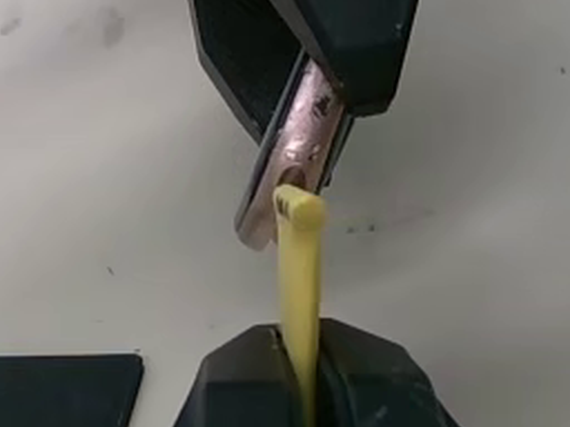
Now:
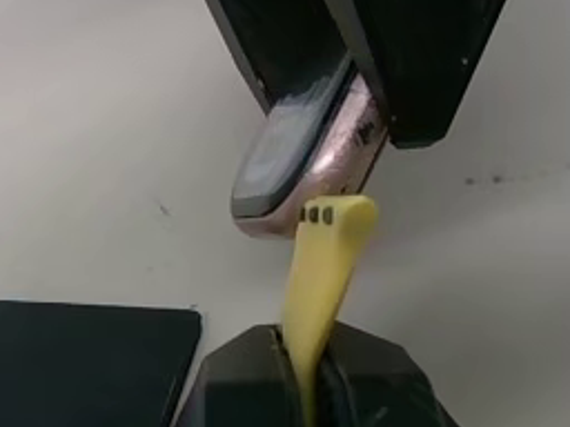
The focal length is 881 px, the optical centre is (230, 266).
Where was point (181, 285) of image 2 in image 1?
[125, 332]
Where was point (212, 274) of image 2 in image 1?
[151, 322]
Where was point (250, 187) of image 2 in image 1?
moved
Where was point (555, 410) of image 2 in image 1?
hidden
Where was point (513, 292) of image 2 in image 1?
[383, 320]
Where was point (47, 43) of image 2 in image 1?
[9, 127]
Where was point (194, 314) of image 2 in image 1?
[137, 357]
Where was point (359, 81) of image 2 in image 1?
moved
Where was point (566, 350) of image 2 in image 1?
[423, 364]
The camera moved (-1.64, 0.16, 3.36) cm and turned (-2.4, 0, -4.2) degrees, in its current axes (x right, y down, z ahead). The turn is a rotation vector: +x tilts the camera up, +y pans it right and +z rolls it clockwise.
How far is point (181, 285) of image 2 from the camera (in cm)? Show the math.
In image 1: (125, 332)
Lens distortion: small
Corrected for the turn = (125, 332) rotated by (2.4, 0, 4.2) degrees = (122, 287)
Parallax in x = 122 - 181 = -59 px
Pixels from centre = 122 - 230 = -108 px
Depth = (focal length * move right - pixels from centre * move ahead) / parallax = (881 * (-1.64) - (-108) * 3.36) / (-59) = (-1444.84 - (-362.88)) / (-59) = -1081.96 / (-59) = 18.3 cm
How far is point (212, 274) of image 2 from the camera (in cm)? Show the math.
In image 1: (151, 322)
Lens distortion: small
Corrected for the turn = (151, 322) rotated by (2.4, 0, 4.2) degrees = (149, 279)
Parallax in x = 149 - 212 = -63 px
Pixels from centre = 149 - 230 = -81 px
Depth = (focal length * move right - pixels from centre * move ahead) / parallax = (881 * (-1.64) - (-81) * 3.36) / (-63) = (-1444.84 - (-272.16)) / (-63) = -1172.68 / (-63) = 18.6 cm
